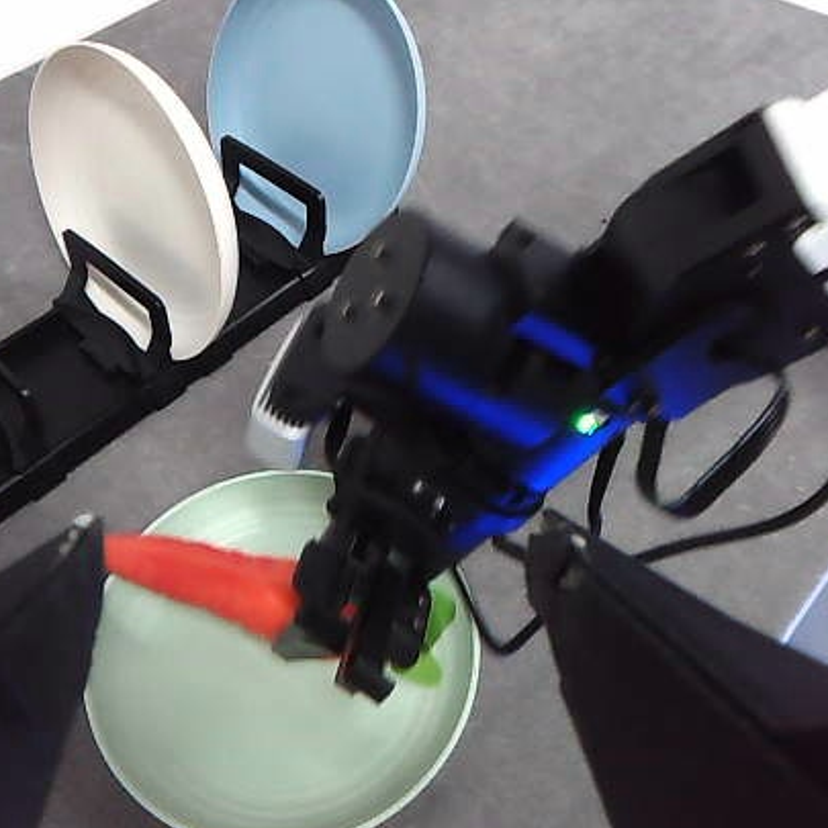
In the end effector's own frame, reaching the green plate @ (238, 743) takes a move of 41 mm left, 272 mm down and 253 mm forward.
